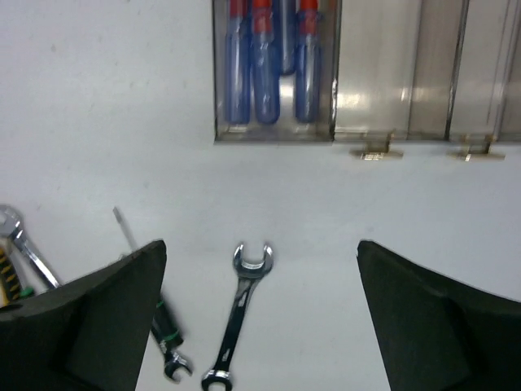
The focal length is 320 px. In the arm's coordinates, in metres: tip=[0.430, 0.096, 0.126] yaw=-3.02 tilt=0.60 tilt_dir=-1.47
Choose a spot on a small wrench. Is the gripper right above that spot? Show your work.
Small wrench: at (11, 228)
Spot straight below the gripper: (259, 186)
Gap right in the picture ≈ -0.226 m
Gap up in the picture ≈ -0.035 m
Picture right, in the arm's axes = (cos(yaw), sin(yaw)) = (cos(-3.02), sin(-3.02)) = (-0.993, -0.121)
Picture up, in the arm's axes = (-sin(yaw), cos(yaw)) = (0.121, -0.993)
Move = gap right × picture right + gap up × picture up = -0.226 × (-0.993, -0.121) + (-0.035) × (0.121, -0.993) = (0.220, 0.062) m
New position = tip + move = (0.430, 0.096) + (0.220, 0.062) = (0.650, 0.158) m
Distance to move = √(0.220² + 0.062²) = 0.229 m
Lined up (within 0.02 m)? 0.229 ≥ 0.02, so no
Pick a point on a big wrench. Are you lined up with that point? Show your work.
Big wrench: at (250, 273)
Spot straight below the gripper: (259, 186)
Gap right in the picture ≈ -0.010 m
Gap up in the picture ≈ -0.083 m
Picture right, in the arm's axes = (cos(yaw), sin(yaw)) = (cos(-3.02), sin(-3.02)) = (-0.993, -0.121)
Picture up, in the arm's axes = (-sin(yaw), cos(yaw)) = (0.121, -0.993)
Move = gap right × picture right + gap up × picture up = -0.010 × (-0.993, -0.121) + (-0.083) × (0.121, -0.993) = (0.000, 0.084) m
New position = tip + move = (0.430, 0.096) + (0.000, 0.084) = (0.430, 0.180) m
Distance to move = √(0.000² + 0.084²) = 0.084 m
Lined up (within 0.02 m)? 0.084 ≥ 0.02, so no
